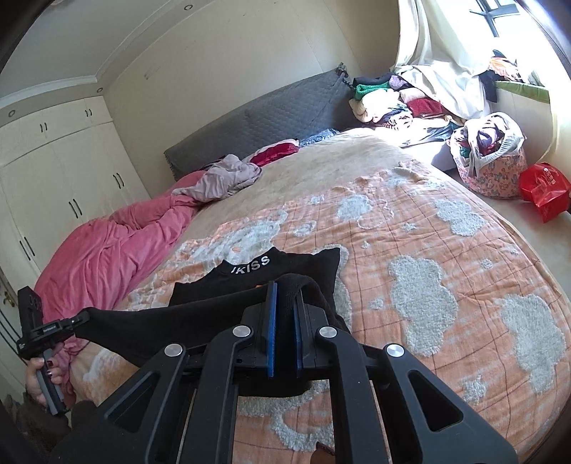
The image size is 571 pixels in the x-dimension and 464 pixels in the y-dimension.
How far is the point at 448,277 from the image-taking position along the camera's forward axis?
242 mm

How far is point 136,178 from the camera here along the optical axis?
2.538m

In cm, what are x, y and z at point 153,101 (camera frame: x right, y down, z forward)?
(-168.0, -170.1, 206.3)

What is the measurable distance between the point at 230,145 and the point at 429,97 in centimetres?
188.7

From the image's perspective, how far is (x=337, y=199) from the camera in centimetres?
62.2

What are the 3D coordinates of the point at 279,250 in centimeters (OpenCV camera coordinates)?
(-0.9, 3.7, 51.8)

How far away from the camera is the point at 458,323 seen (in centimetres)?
18.5

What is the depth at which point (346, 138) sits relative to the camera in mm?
1364

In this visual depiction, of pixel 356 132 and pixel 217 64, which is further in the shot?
pixel 217 64

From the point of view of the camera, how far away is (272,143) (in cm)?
200.5

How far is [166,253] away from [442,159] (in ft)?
5.876

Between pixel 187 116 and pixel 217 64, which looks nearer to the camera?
pixel 217 64

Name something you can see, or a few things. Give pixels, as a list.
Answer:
- red bag (544, 191)
- full laundry basket (489, 157)

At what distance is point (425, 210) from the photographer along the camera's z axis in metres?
0.390

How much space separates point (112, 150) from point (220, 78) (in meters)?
1.749

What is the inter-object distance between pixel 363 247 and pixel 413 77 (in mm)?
1639

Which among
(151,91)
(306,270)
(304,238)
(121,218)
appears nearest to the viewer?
(306,270)

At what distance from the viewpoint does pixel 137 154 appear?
2.412 metres
